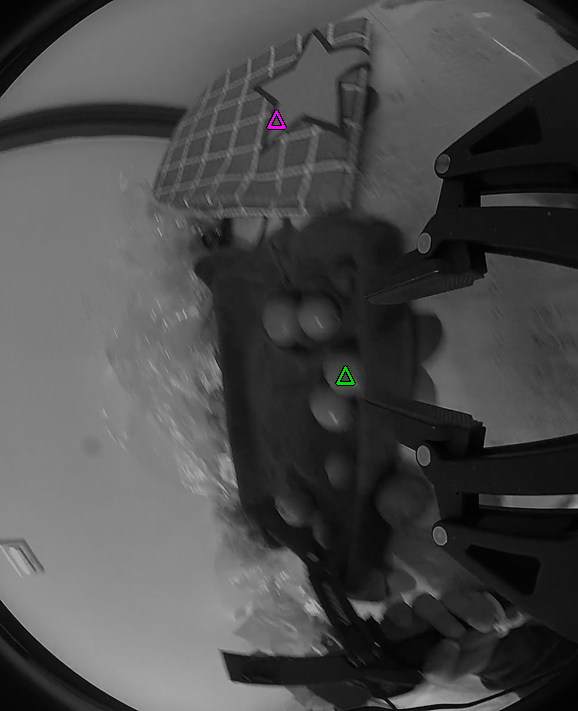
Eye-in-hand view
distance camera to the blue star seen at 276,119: 20.4 centimeters
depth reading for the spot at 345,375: 18.6 centimeters
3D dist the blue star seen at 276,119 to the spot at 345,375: 25.8 centimeters
